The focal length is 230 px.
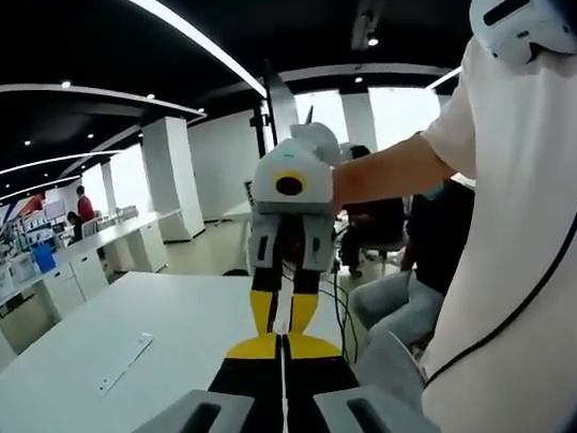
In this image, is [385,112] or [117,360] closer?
[117,360]

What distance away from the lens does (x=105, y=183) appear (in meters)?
4.706

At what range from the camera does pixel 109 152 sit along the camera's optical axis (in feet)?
14.441

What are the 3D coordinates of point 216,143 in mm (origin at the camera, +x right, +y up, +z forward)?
(-1629, 1701, 4832)

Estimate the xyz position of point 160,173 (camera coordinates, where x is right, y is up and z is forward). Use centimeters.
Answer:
(-260.3, 91.4, 402.7)

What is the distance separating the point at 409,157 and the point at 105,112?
4423 mm

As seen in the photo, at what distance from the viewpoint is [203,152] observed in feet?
16.117

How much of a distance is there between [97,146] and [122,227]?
128.46 inches

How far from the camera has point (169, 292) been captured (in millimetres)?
864

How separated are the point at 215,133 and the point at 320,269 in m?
5.284

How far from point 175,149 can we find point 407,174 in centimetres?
465.5

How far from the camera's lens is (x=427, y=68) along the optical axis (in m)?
2.858

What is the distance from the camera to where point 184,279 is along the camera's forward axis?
0.980 m

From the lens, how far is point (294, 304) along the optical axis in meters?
0.179

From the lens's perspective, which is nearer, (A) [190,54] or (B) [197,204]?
(A) [190,54]

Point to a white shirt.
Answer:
(526, 288)

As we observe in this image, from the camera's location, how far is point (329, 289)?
771 millimetres

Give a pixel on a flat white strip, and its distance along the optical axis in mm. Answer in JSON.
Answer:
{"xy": [125, 366], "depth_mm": 422}

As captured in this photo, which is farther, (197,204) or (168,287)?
(197,204)
